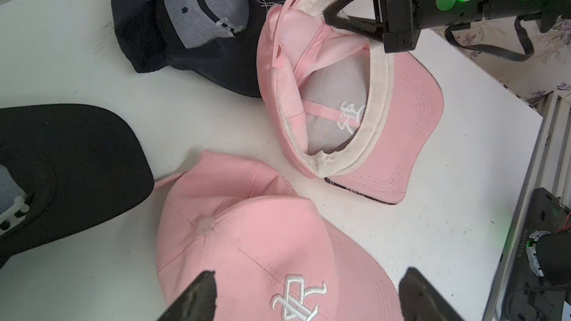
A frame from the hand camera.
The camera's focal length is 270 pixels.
Which way do we move the black cap at 143,3 to line it up with the gripper, right or left in the photo?

Right.

Taking the black cap at 143,3 as the reference point, is the pink baseball cap at 309,313 to the right or to the left in the picture?

Right.

The black cap at 143,3 doesn't move. Which direction in the frame, up or down, does the pink baseball cap at 309,313 have to travel to reach it?

Up.

